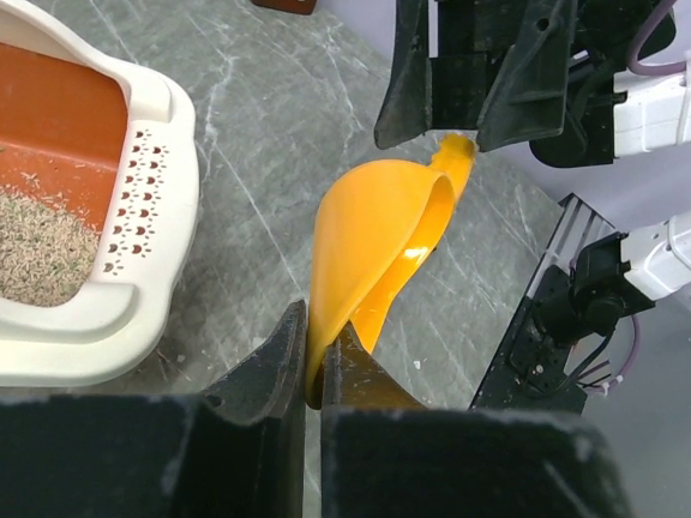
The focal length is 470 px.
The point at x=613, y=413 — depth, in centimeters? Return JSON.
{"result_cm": 58.3}

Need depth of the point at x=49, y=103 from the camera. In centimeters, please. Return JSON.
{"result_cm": 41.7}

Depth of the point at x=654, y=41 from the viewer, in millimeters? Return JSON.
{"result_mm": 328}

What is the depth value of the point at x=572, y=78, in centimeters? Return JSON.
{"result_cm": 35.5}

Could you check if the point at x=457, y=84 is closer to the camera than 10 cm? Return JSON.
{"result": false}

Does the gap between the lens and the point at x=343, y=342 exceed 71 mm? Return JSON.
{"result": true}

